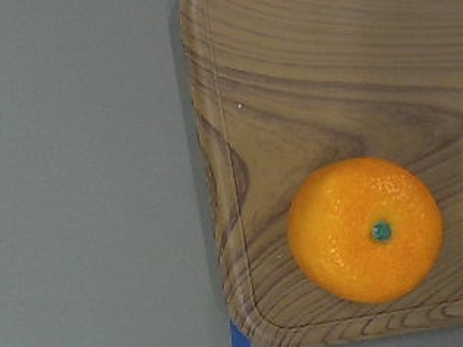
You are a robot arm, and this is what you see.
Question: Regarding the picture, is the wooden board @ (452, 50) down or up from the orange @ (364, 221)?
Answer: up

Question: From what you can see, is the orange @ (364, 221) narrow enough to fit between fingers opened to 0.03 meters? (yes/no)
Answer: no

Question: To reach the orange @ (364, 221), which way would the wooden board @ (452, 50) need to slide across the image, right or left?
Answer: left

